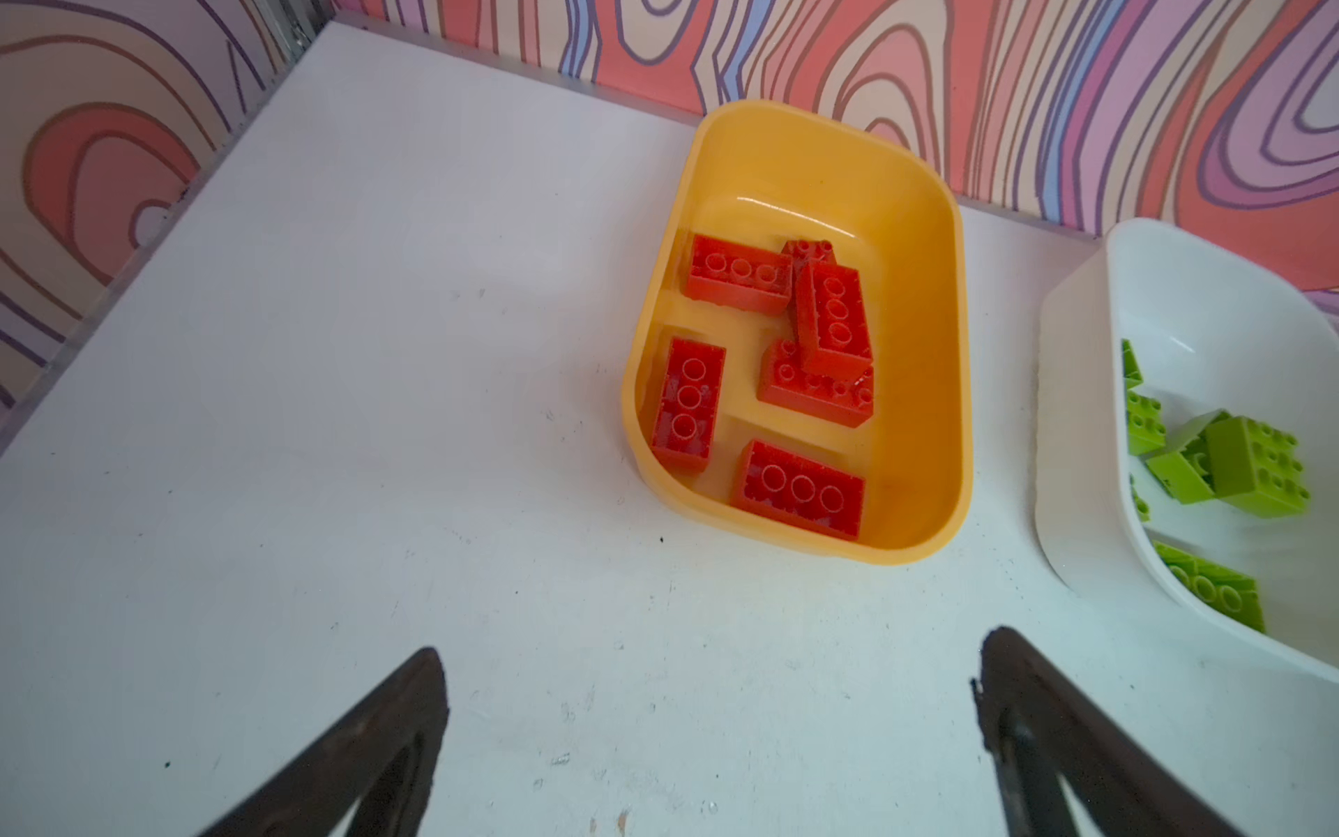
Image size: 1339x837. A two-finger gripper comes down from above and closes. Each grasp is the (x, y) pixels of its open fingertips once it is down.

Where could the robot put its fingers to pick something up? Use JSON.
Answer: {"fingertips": [[800, 589], [822, 432]]}

